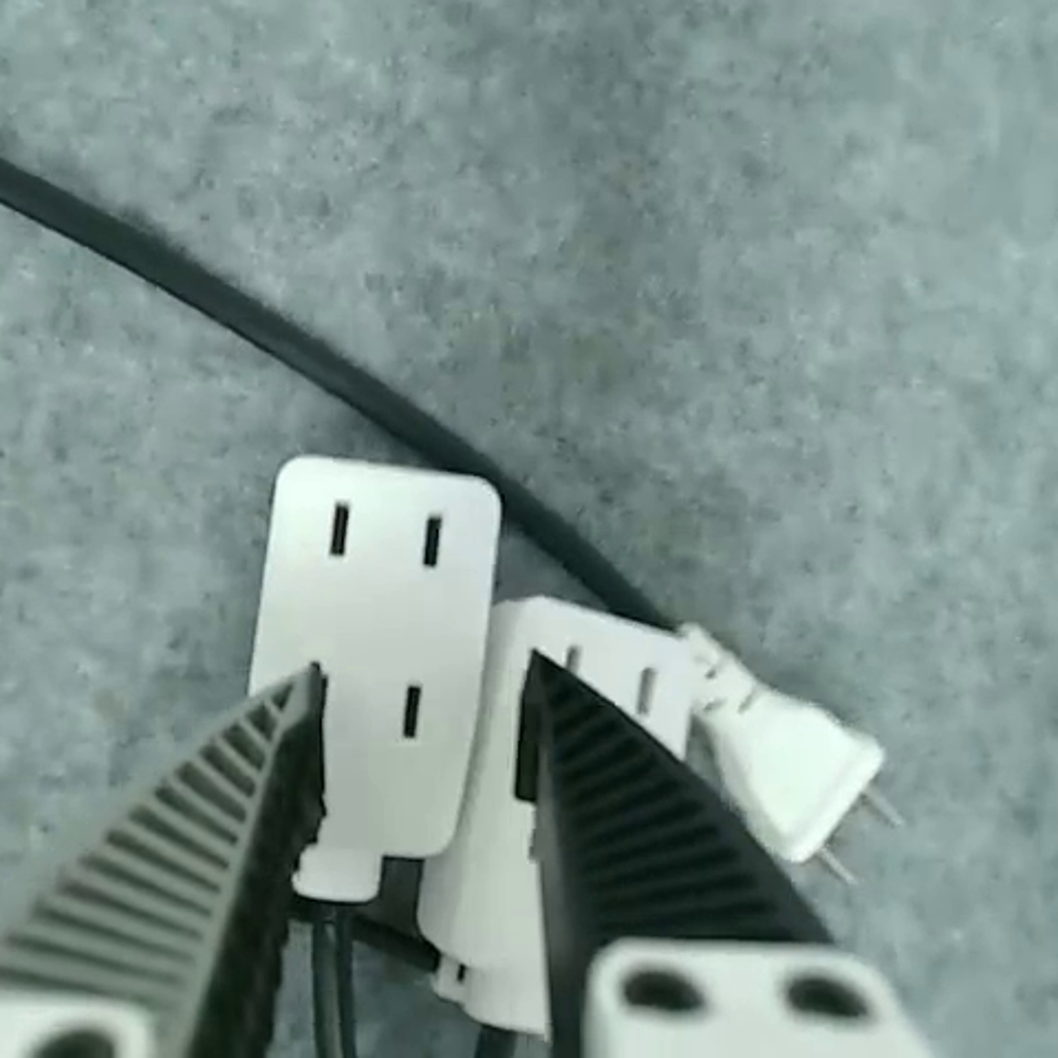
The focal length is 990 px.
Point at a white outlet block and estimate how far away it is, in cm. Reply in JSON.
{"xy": [382, 552], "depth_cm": 13.3}
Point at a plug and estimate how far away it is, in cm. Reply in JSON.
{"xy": [794, 765], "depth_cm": 16.1}
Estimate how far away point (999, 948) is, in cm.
18.8
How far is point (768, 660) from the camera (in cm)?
17.3
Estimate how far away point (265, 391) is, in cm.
14.8
